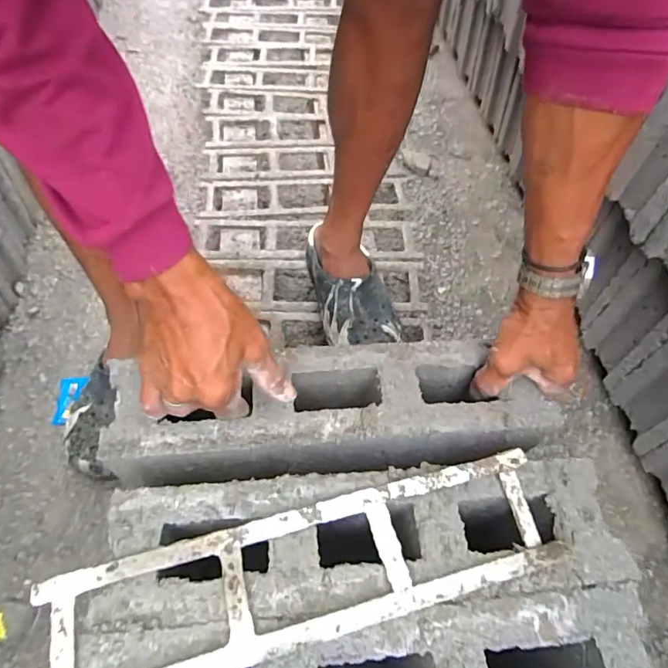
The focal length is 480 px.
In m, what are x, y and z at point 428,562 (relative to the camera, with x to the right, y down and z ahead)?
(0.070, 0.171, 0.361)

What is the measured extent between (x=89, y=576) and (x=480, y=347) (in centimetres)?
38.0

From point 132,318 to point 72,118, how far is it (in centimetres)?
39.4

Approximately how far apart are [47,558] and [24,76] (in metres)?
0.560

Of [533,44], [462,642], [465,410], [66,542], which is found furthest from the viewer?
[66,542]

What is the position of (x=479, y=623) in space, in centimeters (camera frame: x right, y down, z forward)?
(10.2, 20.5, 34.3)

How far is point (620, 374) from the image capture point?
0.675m

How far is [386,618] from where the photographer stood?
1.081 ft

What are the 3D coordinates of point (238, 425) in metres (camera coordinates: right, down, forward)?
(-0.083, 0.079, 0.404)

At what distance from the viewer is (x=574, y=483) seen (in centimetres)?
40.5

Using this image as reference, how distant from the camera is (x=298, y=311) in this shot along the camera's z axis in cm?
74.6

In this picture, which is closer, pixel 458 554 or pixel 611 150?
pixel 611 150

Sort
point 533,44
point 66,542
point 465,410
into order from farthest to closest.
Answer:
point 66,542
point 465,410
point 533,44

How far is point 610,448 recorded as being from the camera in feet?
2.292

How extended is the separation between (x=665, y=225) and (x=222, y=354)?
1.649ft

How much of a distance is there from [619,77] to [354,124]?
26.7 cm

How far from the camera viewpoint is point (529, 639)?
34.2 cm

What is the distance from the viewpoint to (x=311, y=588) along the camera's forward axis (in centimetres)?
34.2

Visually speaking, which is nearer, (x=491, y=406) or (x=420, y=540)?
(x=420, y=540)

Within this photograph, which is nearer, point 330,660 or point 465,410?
point 330,660

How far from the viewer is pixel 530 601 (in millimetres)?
353

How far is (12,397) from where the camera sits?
2.233 ft

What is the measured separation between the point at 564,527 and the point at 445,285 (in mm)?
509
